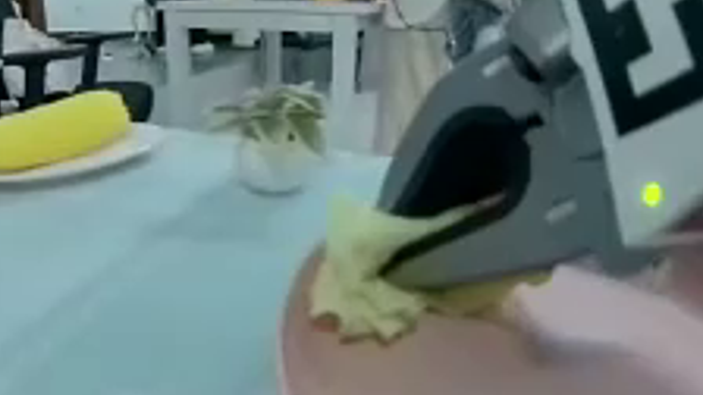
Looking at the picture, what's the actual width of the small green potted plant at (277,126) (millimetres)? 74 mm
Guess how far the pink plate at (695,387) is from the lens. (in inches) 6.6 in
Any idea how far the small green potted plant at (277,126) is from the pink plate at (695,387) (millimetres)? 273 mm
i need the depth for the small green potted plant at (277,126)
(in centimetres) 30.8 cm
